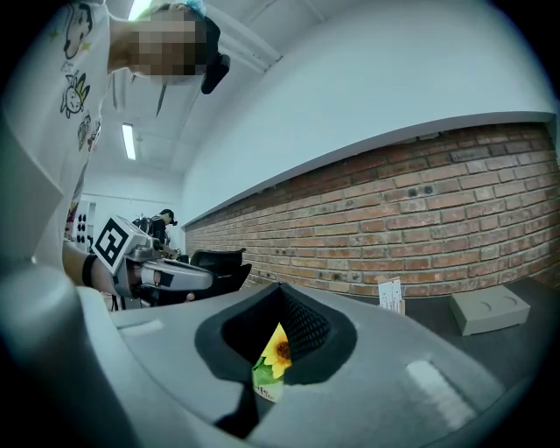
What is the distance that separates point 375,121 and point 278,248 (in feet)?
2.820

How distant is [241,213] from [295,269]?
72.5 cm

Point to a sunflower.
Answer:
(275, 353)

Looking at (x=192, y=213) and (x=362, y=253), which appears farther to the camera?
(x=192, y=213)

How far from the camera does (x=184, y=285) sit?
5.12 inches

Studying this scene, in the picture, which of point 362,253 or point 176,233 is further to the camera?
point 176,233

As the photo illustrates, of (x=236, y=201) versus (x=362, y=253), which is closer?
(x=362, y=253)

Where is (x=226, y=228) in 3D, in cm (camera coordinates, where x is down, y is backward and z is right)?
(9.1, -142.5, -60.7)

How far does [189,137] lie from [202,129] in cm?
40.7

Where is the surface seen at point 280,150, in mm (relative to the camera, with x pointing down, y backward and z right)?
(-417, -727, 1)

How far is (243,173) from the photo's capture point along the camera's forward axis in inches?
38.67

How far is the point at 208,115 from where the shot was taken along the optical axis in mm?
1715

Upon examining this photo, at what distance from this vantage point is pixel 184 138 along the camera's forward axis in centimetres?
210.0

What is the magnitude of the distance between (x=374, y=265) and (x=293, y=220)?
50.1cm

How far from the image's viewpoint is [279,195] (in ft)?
2.941

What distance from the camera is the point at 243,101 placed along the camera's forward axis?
1150 mm

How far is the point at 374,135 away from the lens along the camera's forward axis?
0.394 meters

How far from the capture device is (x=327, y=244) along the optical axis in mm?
653
